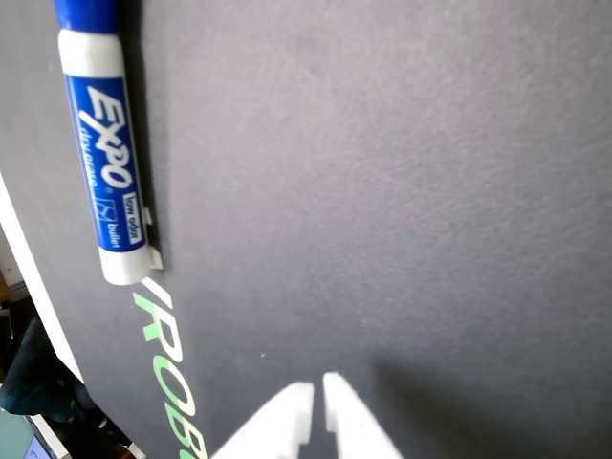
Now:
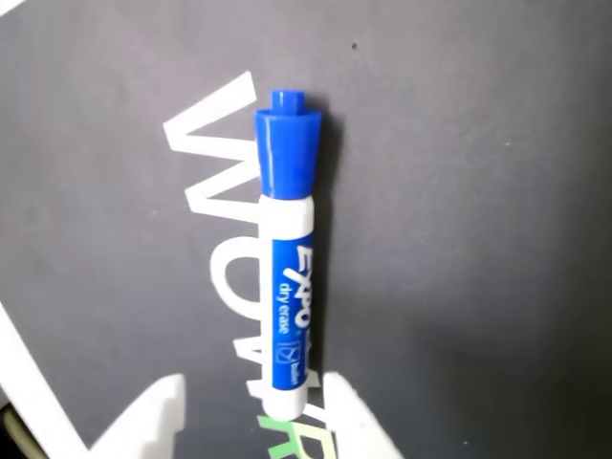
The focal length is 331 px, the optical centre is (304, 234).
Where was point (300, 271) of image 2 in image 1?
[97, 118]
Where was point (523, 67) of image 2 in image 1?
out of view
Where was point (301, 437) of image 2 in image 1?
[160, 321]
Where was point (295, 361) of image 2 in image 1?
[112, 222]
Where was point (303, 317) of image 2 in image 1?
[113, 176]
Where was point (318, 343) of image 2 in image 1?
[155, 221]
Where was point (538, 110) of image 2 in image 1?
out of view
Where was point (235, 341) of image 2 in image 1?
hidden
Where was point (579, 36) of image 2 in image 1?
out of view
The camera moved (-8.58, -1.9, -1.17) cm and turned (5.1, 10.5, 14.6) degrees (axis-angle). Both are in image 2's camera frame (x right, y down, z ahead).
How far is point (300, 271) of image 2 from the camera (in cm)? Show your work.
Same point in image 1: (97, 118)
Lens distortion: small
Without the rotation = (97, 118) rotated by (-5.1, -10.5, -14.6) degrees = (-16, 206)
Shift in x = -16 - 300 = -316 px
Pixels from centre = -16 - 304 = -320 px
Depth = (focal length × move right - pixels from centre × move ahead) / shift = (331 × (-8.58) - (-320) × (-1.17)) / (-316) = (-2839.98 - 374.4) / (-316) = -3214.38 / (-316) = 10.2 cm
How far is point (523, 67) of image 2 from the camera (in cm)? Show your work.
Same point in image 1: out of view, so can't triangulate
Depth by eye ≈ 7.7 cm
